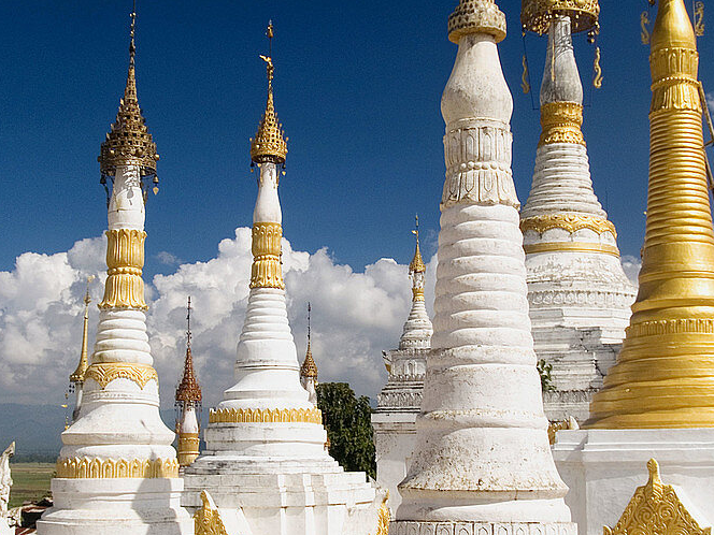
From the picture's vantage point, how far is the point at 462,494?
10.1m

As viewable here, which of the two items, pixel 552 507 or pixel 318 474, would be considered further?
pixel 318 474

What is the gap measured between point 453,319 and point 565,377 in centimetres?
1372

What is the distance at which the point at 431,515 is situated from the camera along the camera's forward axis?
10.2 meters

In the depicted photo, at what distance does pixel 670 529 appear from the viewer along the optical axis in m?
14.1

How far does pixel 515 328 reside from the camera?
10.9 meters

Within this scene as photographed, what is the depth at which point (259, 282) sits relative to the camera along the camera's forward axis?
21424mm

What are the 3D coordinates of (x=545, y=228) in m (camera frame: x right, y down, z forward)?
(4.68, -0.97, 26.98)

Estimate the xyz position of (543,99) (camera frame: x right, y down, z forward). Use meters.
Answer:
(4.87, -4.39, 28.54)

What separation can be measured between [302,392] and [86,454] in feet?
25.3

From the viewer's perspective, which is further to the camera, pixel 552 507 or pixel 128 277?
pixel 128 277

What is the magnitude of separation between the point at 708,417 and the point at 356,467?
1364 inches

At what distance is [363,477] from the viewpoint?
21302 millimetres

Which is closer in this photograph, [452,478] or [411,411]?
[452,478]

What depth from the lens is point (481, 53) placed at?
1165cm

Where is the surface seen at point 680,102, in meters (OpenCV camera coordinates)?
(5.11, -2.60, 17.30)

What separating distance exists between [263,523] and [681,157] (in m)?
9.42

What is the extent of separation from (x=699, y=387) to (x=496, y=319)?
219 inches

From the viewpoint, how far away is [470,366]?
10.6 meters

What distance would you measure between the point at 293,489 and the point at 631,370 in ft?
21.6

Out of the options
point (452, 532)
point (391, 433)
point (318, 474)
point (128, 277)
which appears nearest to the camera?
point (452, 532)

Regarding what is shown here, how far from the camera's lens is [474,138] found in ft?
37.5

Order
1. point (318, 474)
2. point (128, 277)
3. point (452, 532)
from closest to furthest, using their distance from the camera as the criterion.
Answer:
point (452, 532)
point (128, 277)
point (318, 474)
